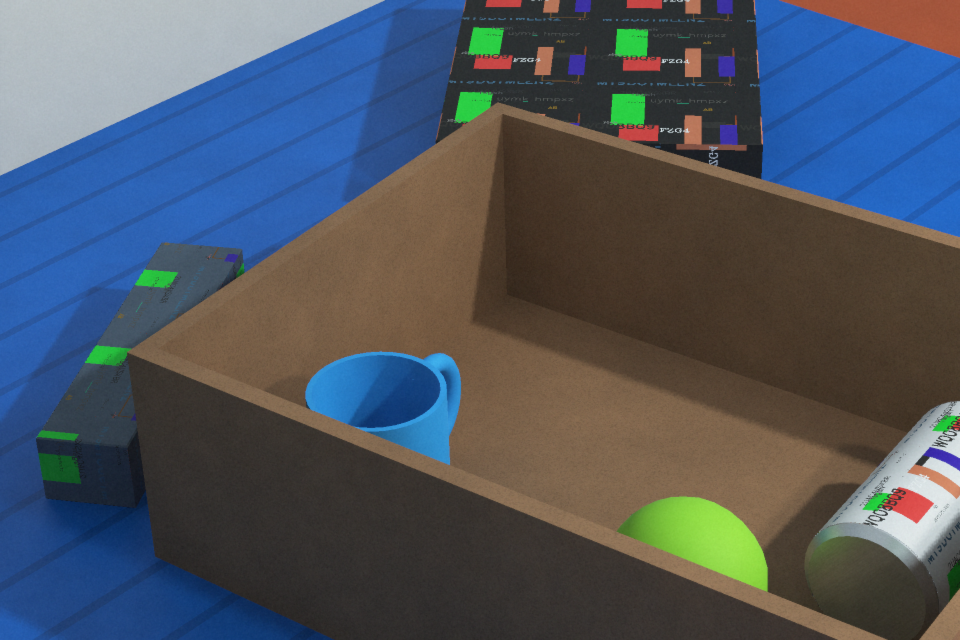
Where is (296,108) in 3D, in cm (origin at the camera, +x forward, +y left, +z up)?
(146.7, 12.4, 14.3)

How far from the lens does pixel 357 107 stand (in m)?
1.47

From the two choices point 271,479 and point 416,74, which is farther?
point 416,74

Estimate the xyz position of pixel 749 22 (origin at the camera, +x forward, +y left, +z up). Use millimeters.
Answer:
(1431, -178, 197)

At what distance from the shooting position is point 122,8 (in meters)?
1.43

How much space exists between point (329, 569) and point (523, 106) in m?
0.44

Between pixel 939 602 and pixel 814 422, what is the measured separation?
198 millimetres

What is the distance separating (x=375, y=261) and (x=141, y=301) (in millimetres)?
146

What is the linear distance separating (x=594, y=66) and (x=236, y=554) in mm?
490

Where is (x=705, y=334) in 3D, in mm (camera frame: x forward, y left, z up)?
(1177, -123, -8)

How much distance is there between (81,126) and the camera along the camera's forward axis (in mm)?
1435

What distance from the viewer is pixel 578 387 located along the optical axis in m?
1.17

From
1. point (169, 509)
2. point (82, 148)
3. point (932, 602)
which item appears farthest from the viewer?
point (82, 148)

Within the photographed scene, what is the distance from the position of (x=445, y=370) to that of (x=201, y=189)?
354 millimetres

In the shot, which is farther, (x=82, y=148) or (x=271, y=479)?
(x=82, y=148)

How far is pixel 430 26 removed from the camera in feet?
5.16

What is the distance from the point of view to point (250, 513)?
1.00 m

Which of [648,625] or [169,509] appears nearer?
[648,625]

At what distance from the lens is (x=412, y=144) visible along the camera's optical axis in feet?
4.65

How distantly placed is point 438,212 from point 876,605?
1.103 feet

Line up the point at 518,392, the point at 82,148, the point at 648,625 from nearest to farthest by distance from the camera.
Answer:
the point at 648,625
the point at 518,392
the point at 82,148

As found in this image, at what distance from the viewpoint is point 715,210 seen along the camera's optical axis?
3.716 ft

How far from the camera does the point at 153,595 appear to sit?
40.80 inches
